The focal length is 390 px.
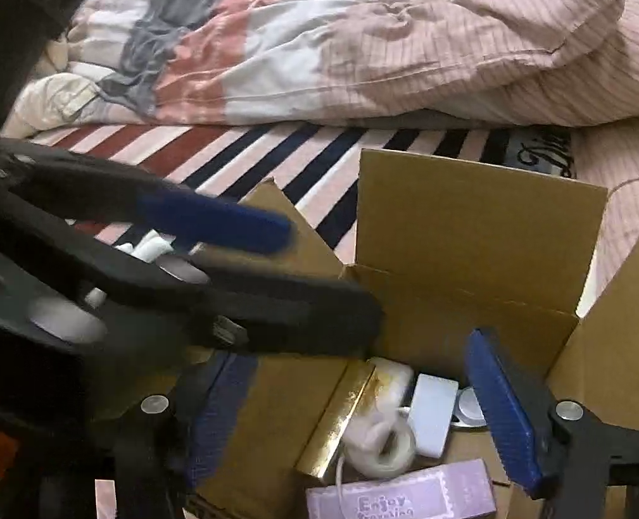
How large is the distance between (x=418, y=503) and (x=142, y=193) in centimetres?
20.9

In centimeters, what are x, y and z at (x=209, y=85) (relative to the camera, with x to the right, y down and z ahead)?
(-18.1, -27.4, 56.5)

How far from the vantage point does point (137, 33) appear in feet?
2.138

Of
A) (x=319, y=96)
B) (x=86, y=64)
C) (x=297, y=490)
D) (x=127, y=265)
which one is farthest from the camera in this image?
(x=86, y=64)

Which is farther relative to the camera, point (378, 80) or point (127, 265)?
point (378, 80)

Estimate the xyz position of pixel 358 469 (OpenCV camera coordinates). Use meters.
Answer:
(0.020, 0.124, 0.206)

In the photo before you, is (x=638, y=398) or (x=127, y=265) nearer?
(x=127, y=265)

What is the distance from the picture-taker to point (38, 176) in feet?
0.329

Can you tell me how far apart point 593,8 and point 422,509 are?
0.463 m

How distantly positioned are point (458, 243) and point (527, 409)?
0.423ft

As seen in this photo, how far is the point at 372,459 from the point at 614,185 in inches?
14.92

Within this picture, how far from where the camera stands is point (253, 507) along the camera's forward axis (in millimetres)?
171

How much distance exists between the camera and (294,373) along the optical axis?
0.201 metres

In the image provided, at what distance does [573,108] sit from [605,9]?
0.157 meters

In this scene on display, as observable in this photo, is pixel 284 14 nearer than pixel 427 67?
No

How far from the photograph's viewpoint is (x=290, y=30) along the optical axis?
1.736 ft

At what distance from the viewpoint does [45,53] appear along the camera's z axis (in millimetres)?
621

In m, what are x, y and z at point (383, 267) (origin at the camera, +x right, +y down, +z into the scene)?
(0.036, 0.005, 0.220)

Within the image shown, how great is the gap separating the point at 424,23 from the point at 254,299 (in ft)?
1.702

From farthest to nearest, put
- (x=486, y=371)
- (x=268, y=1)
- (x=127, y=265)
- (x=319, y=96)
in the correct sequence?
(x=268, y=1), (x=319, y=96), (x=486, y=371), (x=127, y=265)

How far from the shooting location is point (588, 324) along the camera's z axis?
0.518ft

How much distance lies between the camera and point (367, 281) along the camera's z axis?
231 mm

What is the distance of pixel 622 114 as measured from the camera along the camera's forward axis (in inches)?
13.68
